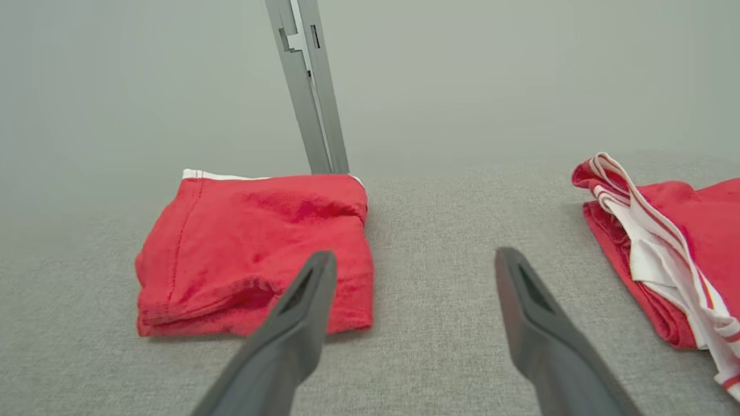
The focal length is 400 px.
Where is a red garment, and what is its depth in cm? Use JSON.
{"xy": [241, 228], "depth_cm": 28.3}
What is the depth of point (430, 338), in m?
0.24
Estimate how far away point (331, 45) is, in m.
0.67
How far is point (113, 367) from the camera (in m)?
0.24
